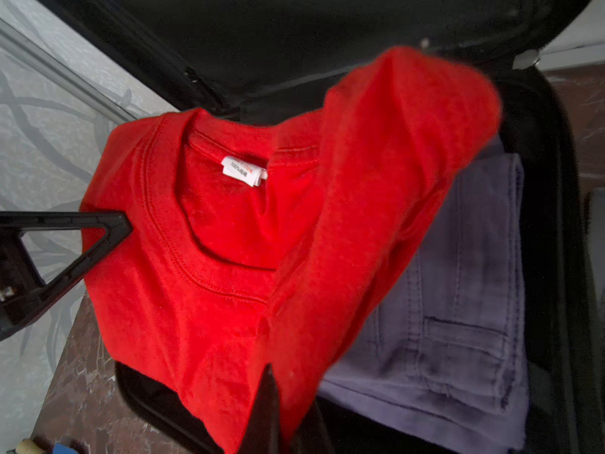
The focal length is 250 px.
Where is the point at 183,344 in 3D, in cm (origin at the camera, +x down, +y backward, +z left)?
(7.6, -16.9, 8.2)

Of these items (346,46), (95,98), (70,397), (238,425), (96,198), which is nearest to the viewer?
(238,425)

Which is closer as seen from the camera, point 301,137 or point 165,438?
point 301,137

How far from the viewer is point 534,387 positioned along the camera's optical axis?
0.547 ft

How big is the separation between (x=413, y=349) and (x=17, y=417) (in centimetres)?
80.7

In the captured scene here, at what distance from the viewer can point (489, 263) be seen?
0.608 ft

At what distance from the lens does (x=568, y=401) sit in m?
0.145

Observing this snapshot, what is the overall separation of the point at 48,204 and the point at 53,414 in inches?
15.76

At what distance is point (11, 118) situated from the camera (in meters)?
0.451

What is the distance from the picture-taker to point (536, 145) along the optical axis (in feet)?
0.653

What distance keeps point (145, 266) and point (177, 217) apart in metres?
0.044

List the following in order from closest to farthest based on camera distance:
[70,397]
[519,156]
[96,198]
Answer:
[96,198] < [519,156] < [70,397]

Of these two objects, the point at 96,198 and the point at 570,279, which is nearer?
the point at 570,279

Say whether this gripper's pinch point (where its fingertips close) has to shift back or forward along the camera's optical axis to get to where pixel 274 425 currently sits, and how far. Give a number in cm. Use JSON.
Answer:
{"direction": "back", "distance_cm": 2.9}

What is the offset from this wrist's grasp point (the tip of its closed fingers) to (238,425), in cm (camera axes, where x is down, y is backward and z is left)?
(5.5, -4.9, 2.7)

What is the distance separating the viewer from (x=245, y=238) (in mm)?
168

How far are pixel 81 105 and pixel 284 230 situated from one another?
0.683m

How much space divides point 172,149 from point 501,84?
0.825ft

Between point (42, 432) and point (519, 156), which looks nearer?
point (519, 156)

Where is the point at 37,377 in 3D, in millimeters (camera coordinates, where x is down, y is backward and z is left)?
(313, -515, 590)

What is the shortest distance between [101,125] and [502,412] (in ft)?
2.677

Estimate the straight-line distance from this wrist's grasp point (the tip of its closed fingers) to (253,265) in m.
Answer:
0.080

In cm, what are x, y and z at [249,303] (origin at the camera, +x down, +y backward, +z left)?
(4.6, -16.1, 3.4)

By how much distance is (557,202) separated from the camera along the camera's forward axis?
0.173 metres

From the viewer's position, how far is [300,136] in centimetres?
15.5

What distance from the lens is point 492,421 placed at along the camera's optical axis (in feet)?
0.556

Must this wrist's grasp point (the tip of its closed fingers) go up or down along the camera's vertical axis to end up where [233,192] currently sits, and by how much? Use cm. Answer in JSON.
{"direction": "up", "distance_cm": 7.3}
